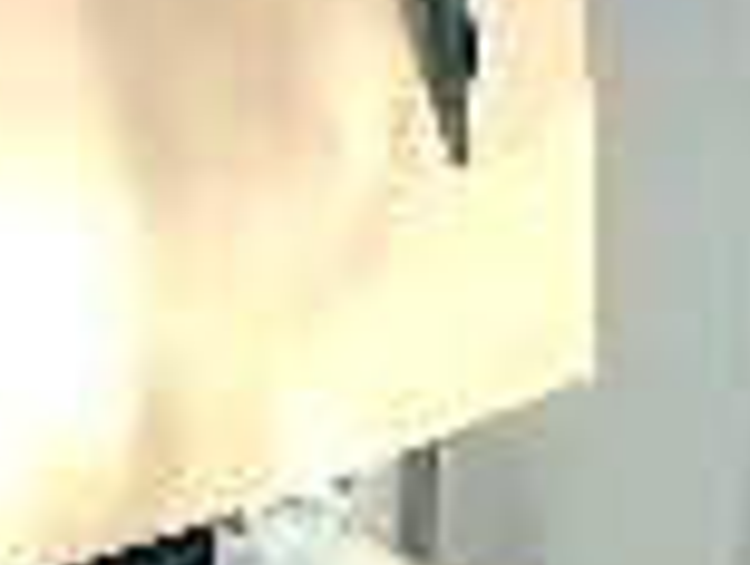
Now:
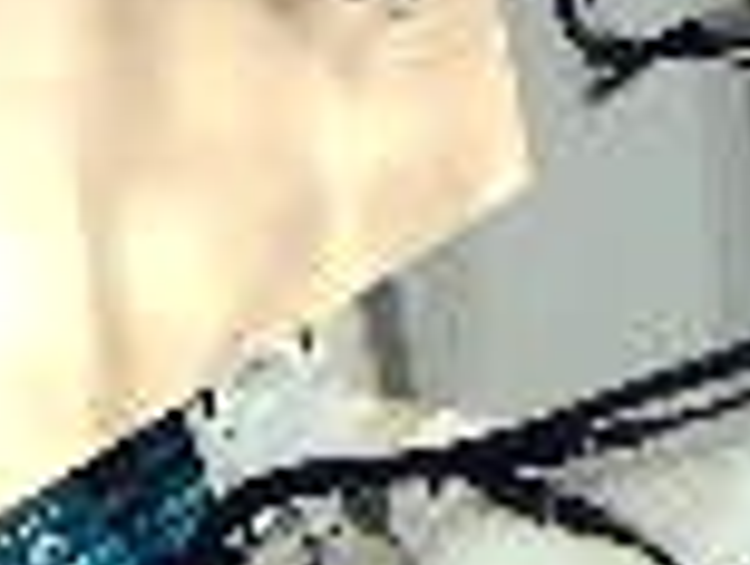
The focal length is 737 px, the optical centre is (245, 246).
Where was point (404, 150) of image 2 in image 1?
[476, 330]
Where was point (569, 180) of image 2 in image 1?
[628, 373]
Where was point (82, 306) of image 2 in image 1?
[131, 410]
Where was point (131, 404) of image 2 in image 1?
[161, 513]
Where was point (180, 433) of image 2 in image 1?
[202, 547]
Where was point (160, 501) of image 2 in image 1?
out of view
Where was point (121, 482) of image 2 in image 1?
out of view
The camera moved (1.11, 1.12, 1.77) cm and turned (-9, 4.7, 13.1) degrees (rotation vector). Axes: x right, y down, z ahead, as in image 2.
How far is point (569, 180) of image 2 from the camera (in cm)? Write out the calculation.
Same point in image 1: (628, 373)
Lens distortion: too large to triangulate
Estimated depth ≈ 117.1 cm
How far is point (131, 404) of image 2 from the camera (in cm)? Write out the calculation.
Same point in image 1: (161, 513)
Lens distortion: too large to triangulate
Estimated depth ≈ 45.1 cm
